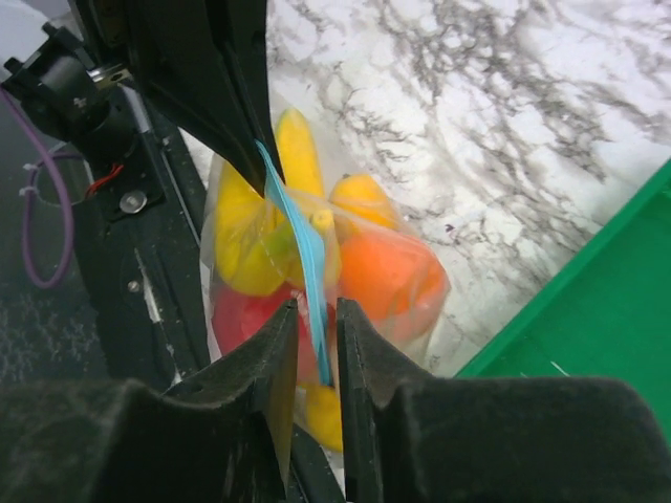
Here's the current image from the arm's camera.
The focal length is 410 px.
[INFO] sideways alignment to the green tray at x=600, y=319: right: 0.24m
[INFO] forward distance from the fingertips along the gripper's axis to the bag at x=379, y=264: 0.06m
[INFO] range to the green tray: 0.37m
